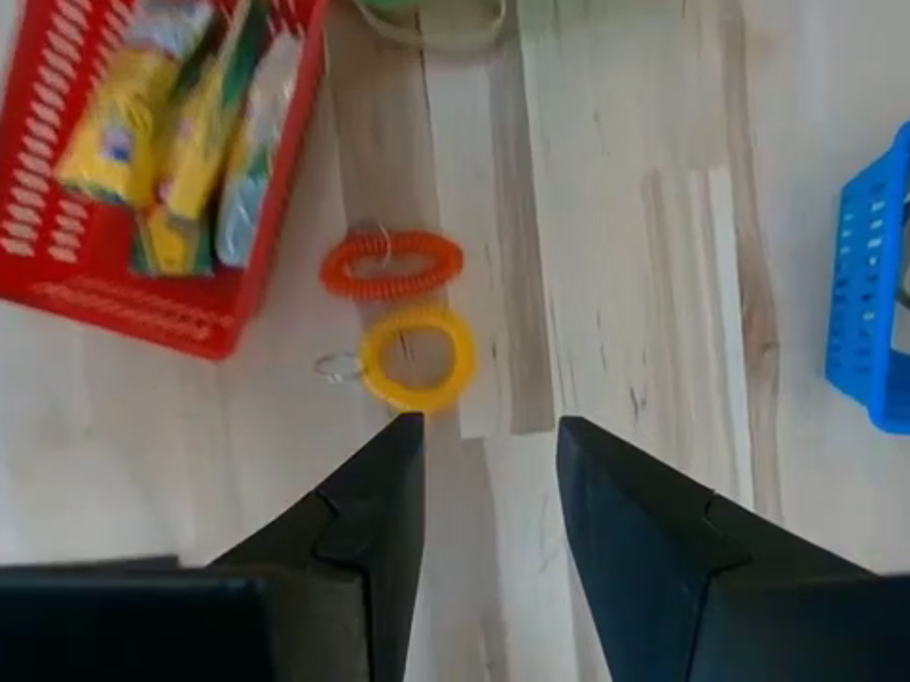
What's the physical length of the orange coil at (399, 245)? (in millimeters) 64mm
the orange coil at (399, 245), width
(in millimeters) 28mm
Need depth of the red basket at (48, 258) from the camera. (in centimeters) 27cm
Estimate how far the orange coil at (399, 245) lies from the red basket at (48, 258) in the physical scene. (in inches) 6in
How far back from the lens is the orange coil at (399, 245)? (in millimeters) 275mm
